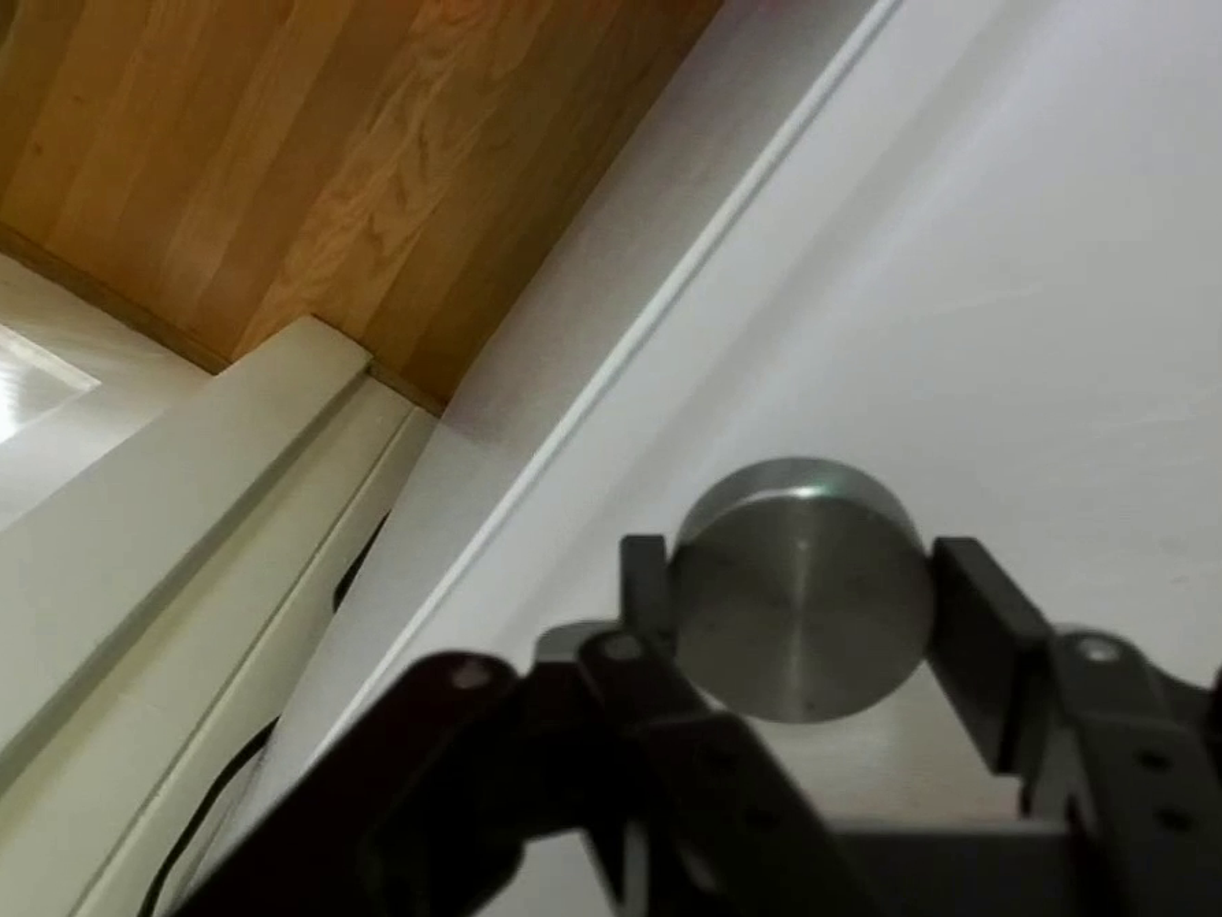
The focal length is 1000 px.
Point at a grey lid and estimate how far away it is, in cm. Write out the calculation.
Pixel: (803, 630)
Edges: (771, 720), (824, 460)
Span in pixels = √((824 - 771)² + (720 - 460)²) = 265 px
Physical span ≈ 4.5 cm
Distance from the camera = focal length × physical span / span in pixels = 1000 × 4.5 / 265 = 17.0 cm
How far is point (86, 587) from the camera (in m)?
0.56
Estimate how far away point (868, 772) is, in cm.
19.7
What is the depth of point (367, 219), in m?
1.08
